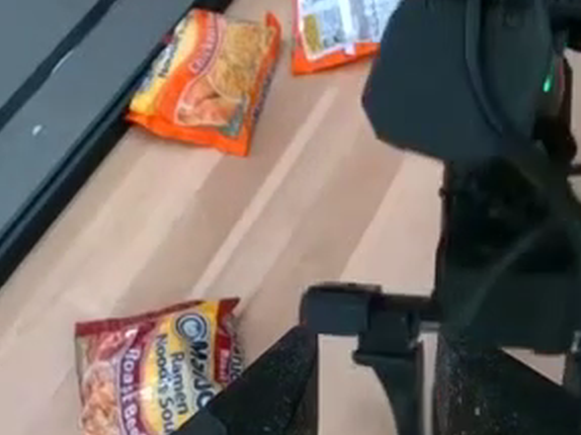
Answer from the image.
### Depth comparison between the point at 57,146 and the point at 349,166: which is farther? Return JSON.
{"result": "point at 57,146"}

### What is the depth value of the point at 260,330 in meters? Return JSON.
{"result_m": 0.442}

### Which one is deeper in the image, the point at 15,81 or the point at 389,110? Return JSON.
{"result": "point at 15,81"}

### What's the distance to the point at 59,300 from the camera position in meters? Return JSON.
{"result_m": 0.491}

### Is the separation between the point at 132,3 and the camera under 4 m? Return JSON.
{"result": true}

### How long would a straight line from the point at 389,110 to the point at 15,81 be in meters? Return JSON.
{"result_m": 2.048}

